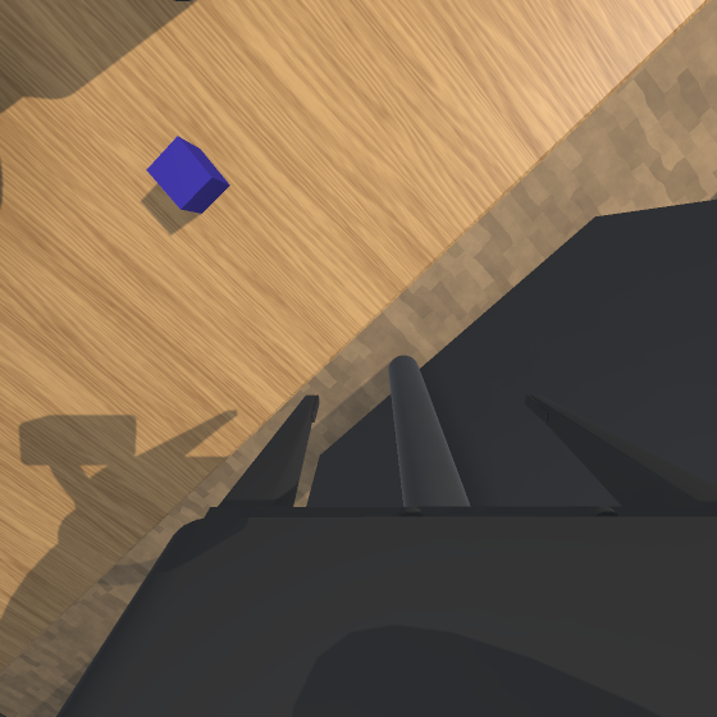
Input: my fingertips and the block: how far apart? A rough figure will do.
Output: 6 in.
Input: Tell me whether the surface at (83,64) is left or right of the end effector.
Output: Left.
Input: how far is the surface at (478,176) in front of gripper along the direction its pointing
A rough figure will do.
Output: 3 in.
